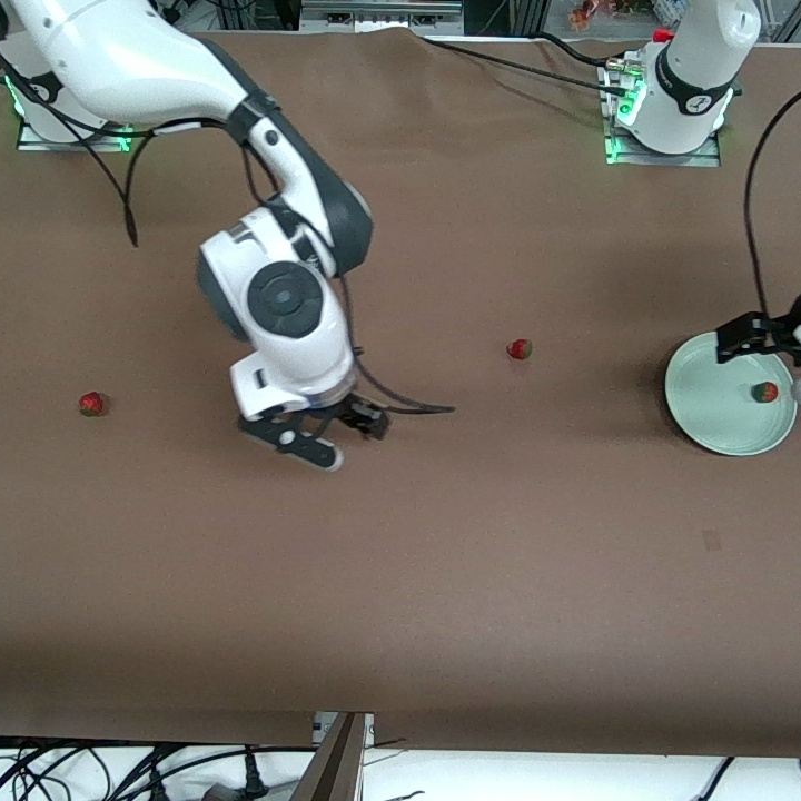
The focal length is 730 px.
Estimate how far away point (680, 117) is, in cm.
118.1
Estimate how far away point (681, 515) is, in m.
1.05
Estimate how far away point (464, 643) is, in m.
1.00
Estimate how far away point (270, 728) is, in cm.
96.1
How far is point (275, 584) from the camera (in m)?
1.02
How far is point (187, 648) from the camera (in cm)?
99.4
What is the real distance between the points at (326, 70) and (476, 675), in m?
1.03
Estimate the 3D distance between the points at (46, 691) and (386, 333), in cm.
70.1
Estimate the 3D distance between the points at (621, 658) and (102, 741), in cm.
70.1
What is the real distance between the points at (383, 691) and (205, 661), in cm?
24.5
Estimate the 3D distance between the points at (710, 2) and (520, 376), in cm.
57.0
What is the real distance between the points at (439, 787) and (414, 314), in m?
0.67
